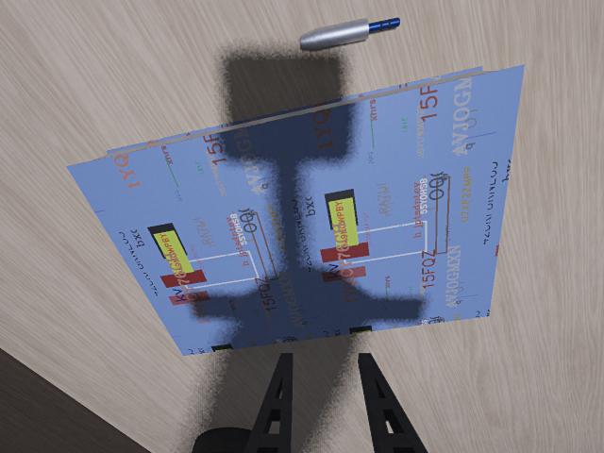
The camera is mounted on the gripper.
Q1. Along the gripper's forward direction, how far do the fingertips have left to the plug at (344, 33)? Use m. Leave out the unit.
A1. 0.081

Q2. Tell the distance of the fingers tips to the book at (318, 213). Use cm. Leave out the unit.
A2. 6.5

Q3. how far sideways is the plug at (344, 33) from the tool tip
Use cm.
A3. right by 1.1

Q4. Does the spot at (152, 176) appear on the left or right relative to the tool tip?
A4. left

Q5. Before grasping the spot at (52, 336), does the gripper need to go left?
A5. Yes

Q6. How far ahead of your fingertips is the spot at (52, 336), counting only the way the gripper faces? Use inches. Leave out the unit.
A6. 3.7

